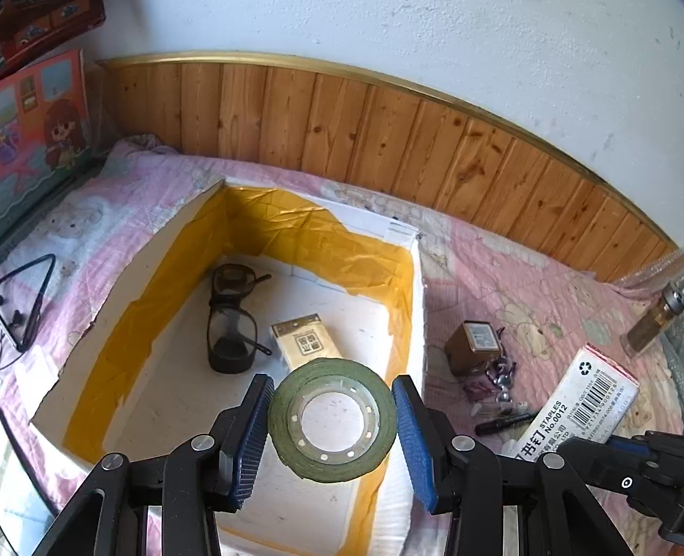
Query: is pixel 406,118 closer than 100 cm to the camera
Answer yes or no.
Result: yes
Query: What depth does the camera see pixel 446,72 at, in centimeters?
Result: 43 cm.
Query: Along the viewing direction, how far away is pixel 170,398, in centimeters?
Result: Pixel 170,398 sits about 25 cm away.
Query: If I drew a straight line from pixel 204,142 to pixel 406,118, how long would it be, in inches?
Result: Estimated: 16 in.
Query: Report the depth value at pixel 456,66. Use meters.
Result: Pixel 456,66 sits about 0.42 m away.
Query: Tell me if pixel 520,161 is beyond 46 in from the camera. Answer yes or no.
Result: no
